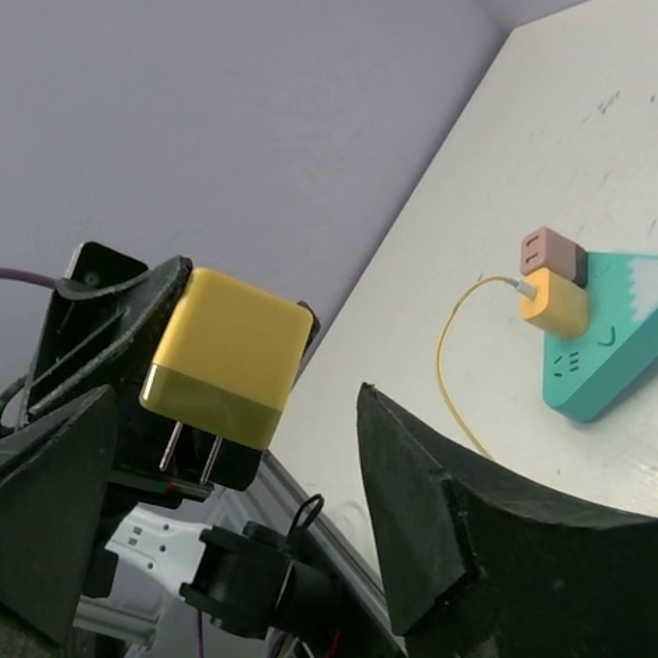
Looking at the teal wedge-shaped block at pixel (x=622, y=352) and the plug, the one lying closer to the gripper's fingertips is the plug.
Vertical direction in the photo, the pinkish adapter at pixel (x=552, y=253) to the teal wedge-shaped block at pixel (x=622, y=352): down.
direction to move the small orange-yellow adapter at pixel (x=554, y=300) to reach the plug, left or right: left
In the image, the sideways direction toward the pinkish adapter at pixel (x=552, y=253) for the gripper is right.
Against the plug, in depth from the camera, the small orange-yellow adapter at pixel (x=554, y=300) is farther.
